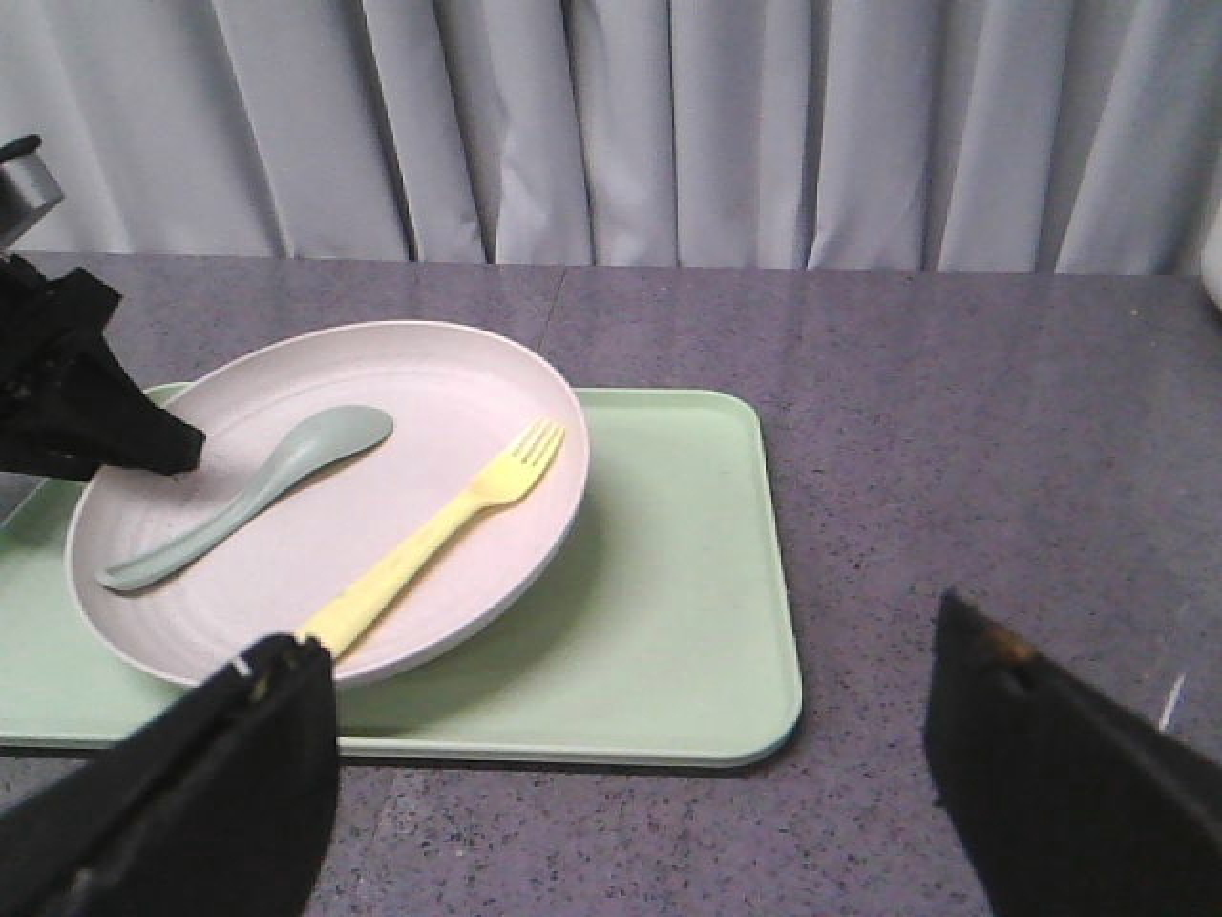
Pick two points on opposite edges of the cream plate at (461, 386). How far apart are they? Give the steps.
True size: about 23.1 cm
Opposite edges: (79, 603), (583, 417)
Size in the image = sqrt((583 - 79)^2 + (603 - 417)^2) = 537 px
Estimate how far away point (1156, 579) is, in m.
0.439
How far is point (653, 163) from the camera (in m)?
0.732
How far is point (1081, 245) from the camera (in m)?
0.736
